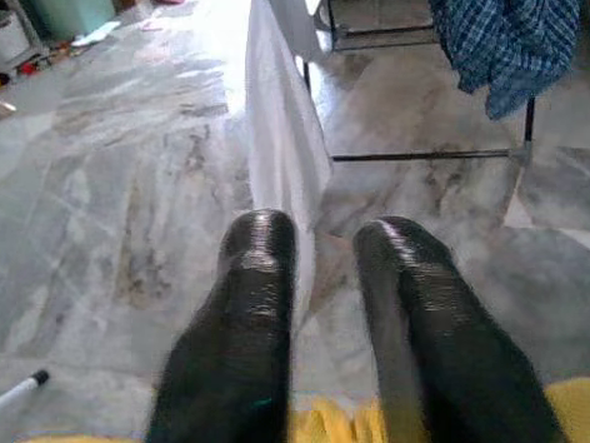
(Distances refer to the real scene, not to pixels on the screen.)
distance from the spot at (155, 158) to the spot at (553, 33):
114.3 cm.
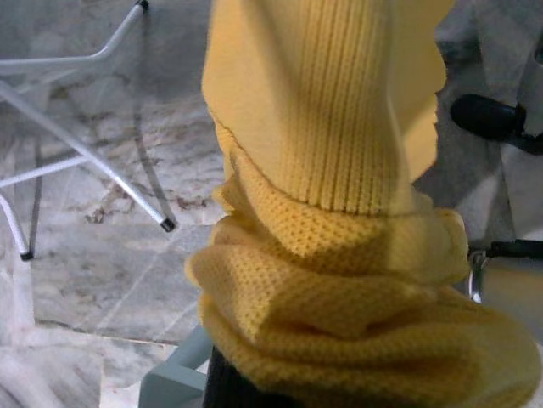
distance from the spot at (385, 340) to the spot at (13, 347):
127.3 cm.
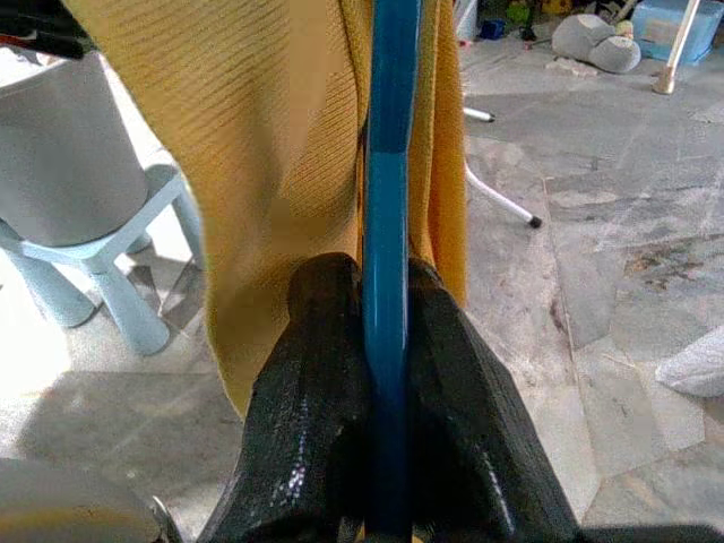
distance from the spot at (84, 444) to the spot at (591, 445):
94.1 cm.
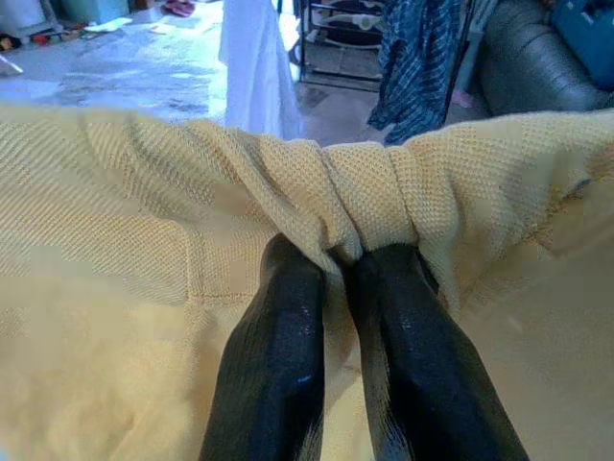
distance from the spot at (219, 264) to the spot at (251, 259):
1.2 cm.
